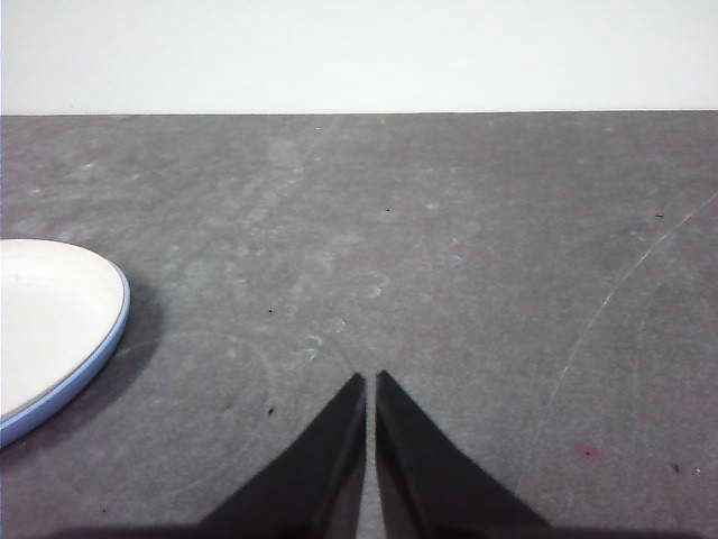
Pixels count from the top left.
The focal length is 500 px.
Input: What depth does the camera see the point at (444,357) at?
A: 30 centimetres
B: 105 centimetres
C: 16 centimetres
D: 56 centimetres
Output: A: 30 centimetres
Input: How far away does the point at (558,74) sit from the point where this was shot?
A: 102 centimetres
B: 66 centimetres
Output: B: 66 centimetres
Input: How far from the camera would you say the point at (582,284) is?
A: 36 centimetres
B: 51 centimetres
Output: A: 36 centimetres
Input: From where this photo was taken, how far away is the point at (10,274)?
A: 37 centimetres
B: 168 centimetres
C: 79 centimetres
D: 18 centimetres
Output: A: 37 centimetres
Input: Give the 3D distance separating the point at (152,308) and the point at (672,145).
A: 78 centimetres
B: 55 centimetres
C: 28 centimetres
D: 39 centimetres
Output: B: 55 centimetres
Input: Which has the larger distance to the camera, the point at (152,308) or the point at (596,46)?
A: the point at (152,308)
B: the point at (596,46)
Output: B: the point at (596,46)
